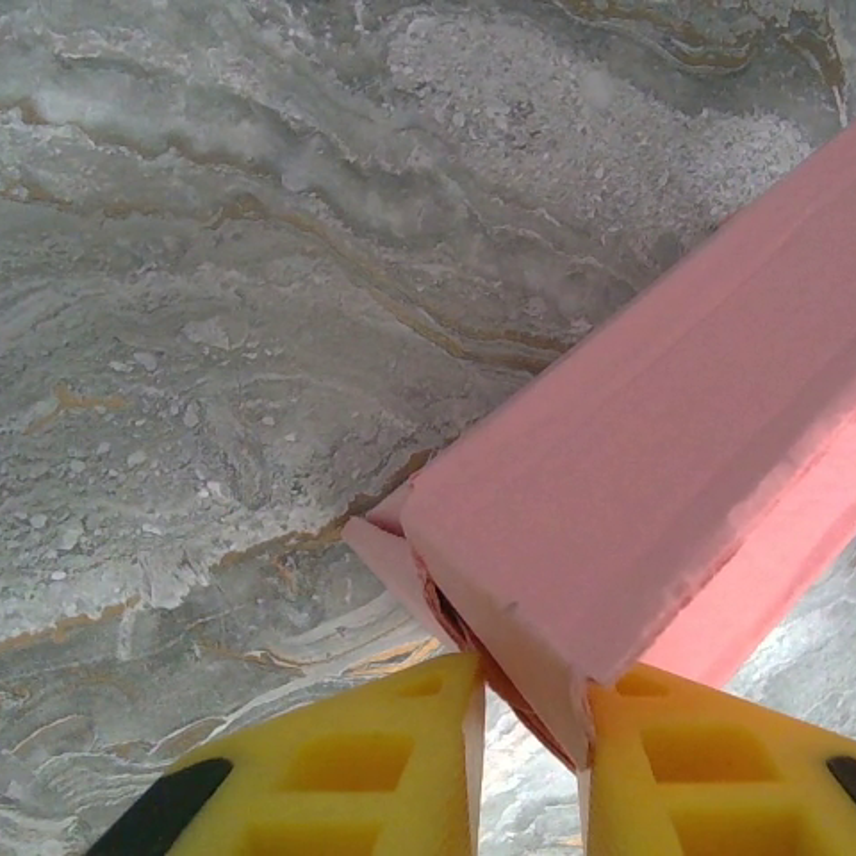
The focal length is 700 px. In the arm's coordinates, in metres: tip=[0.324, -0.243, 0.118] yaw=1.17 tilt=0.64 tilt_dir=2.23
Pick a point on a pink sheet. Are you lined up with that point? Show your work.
Pink sheet: pixel (644, 509)
Going straight down, the gripper lands at: (526, 692)
Error right in the image ≈ 0.008 m
Error up in the image ≈ 0.025 m
Image right, in the arm's axes = (cos(yaw), sin(yaw)) = (cos(1.17), sin(1.17)) = (0.390, 0.921)
Image up, in the arm's axes = (-sin(yaw), cos(yaw)) = (-0.921, 0.390)
Move = error right * image right + error up * image up = 0.008 * (0.390, 0.921) + 0.025 * (-0.921, 0.390) = (-0.020, 0.017) m
New position = tip + move = (0.324, -0.243) + (-0.020, 0.017) = (0.304, -0.226) m
Distance to move = sqrt((-0.020)^2 + 0.017^2) = 0.026 m
Lined up (within 0.02 m)? 0.026 >= 0.02, so no
